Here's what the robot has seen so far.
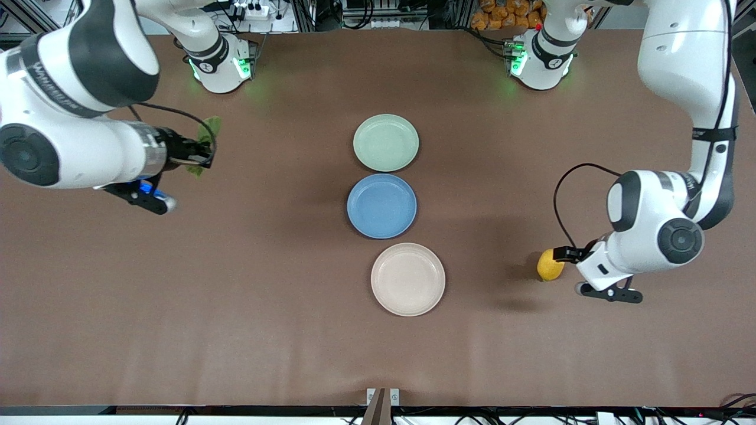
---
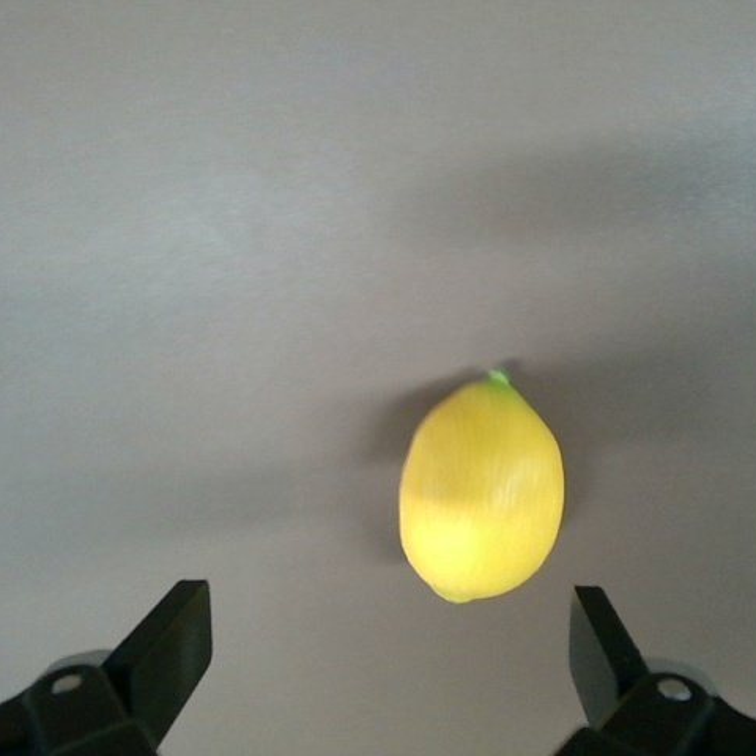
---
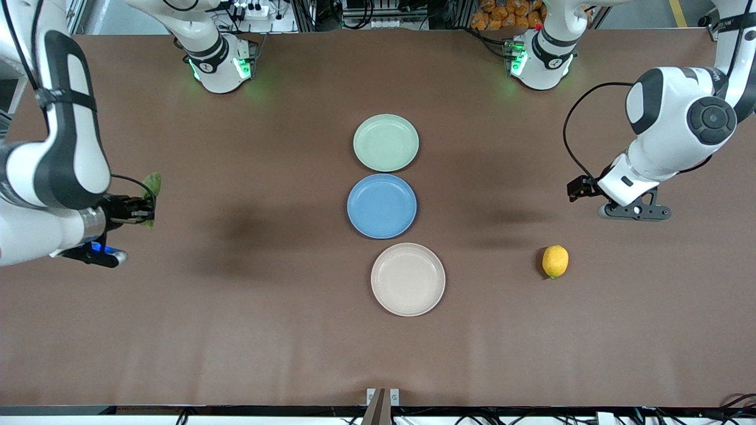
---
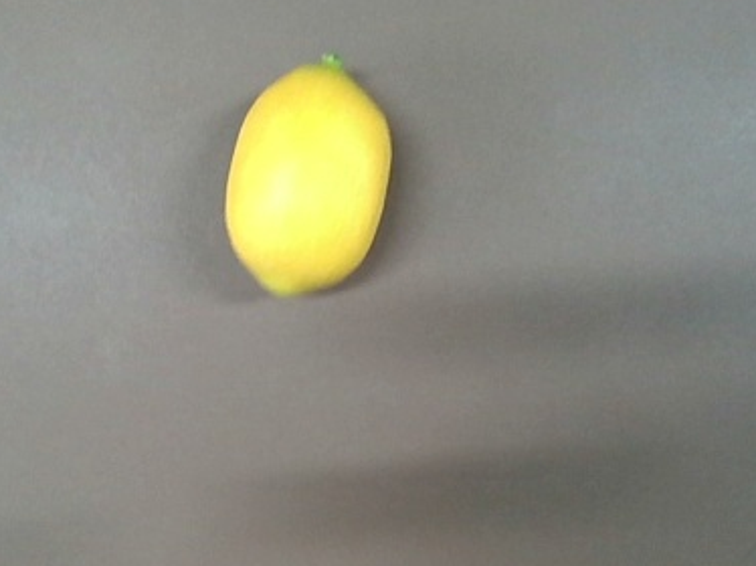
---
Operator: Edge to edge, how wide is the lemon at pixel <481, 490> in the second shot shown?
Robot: Approximately 7 cm.
